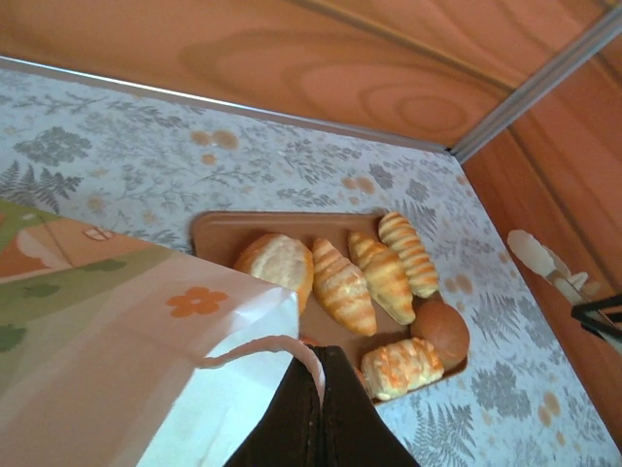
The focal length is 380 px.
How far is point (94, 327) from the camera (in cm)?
13.4
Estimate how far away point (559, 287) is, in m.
0.473
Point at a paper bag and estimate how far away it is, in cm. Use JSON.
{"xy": [104, 388], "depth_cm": 11.8}
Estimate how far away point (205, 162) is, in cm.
52.9
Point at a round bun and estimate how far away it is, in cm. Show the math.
Position in the image: (439, 323)
Endpoints: (419, 307), (465, 356)
Apparent span = √((465 − 419)² + (356 − 307)²) = 67 px
Real span ≈ 9.0 cm
Distance = focal length × real span / apparent span = 380 × 9.0 / 67 = 51.0 cm
